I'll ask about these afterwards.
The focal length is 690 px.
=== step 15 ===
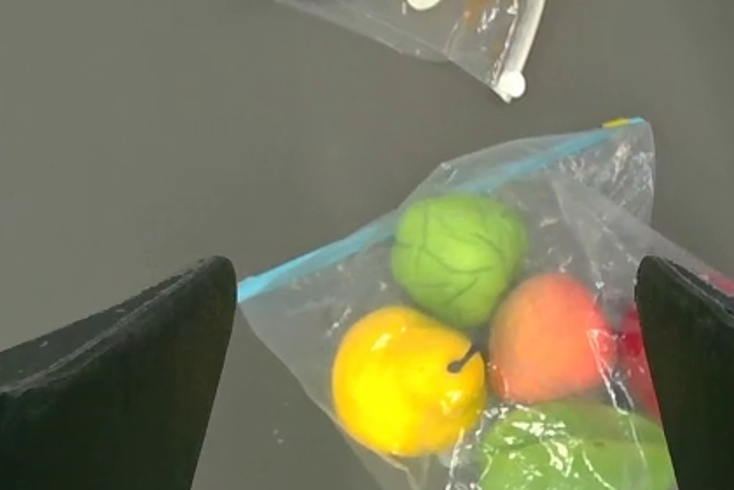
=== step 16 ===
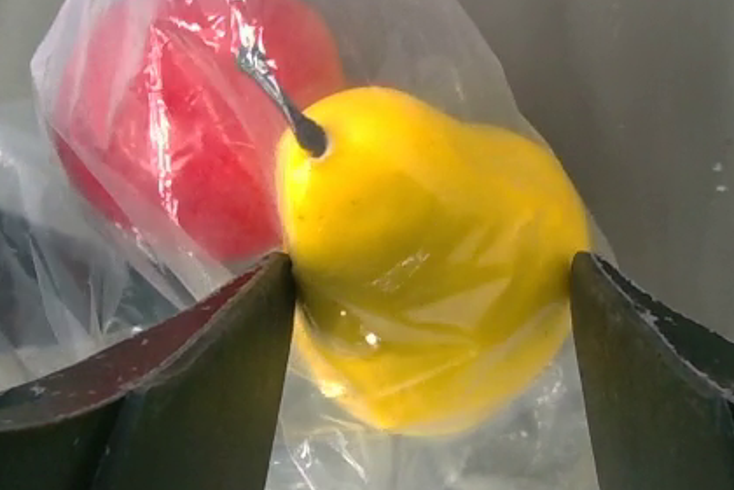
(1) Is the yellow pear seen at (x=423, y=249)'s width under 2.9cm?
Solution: nope
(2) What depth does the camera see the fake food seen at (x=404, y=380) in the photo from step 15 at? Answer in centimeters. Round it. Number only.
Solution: 32
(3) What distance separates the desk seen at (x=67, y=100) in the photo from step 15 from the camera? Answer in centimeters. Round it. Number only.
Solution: 45
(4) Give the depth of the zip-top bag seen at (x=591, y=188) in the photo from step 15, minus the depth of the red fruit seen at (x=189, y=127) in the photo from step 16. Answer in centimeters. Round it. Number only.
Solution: 26
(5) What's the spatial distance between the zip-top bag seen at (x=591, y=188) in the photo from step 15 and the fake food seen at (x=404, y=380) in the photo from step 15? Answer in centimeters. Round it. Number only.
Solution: 17
